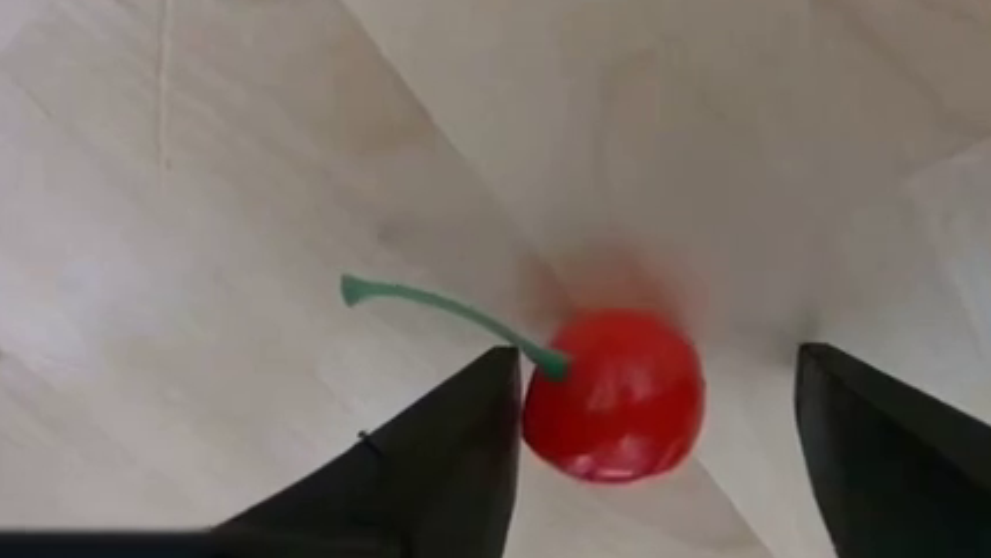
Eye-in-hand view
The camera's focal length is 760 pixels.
Prompt: How far does the camera sit from the cherry @ (612, 397)? In cm, please. Round it.
Response: about 11 cm

